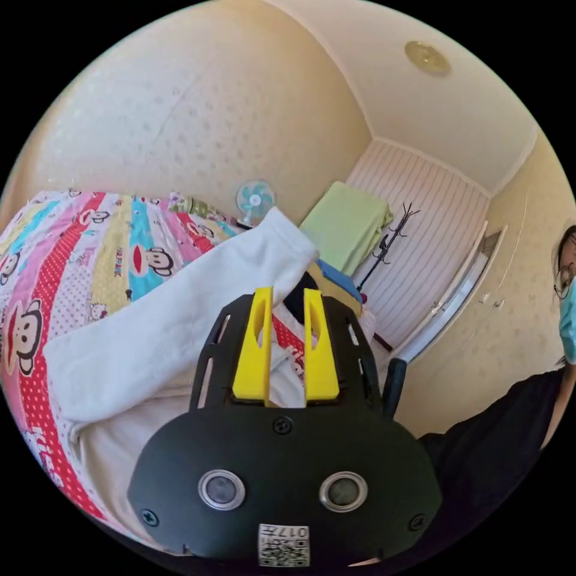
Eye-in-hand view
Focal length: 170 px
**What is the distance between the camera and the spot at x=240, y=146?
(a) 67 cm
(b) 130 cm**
b

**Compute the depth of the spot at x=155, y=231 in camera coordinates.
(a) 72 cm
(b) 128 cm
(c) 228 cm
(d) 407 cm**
a

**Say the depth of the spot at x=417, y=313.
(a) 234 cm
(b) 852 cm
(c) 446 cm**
a

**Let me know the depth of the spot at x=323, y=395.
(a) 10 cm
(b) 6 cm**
b

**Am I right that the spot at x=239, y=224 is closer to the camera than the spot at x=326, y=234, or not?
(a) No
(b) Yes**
b

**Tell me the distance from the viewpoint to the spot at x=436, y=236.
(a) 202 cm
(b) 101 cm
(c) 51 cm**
a

